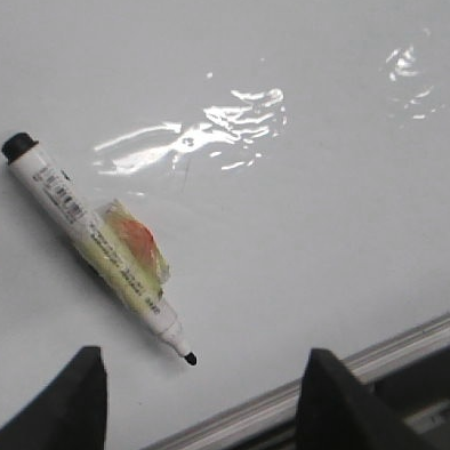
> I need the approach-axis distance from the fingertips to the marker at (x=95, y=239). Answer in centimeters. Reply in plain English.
The gripper's remaining advance to be level with the marker at (x=95, y=239) is 12.6 centimeters.
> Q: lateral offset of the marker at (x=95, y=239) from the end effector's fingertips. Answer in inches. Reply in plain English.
Centering the tool tip on the marker at (x=95, y=239) calls for a sideways translation of 1.7 inches left.
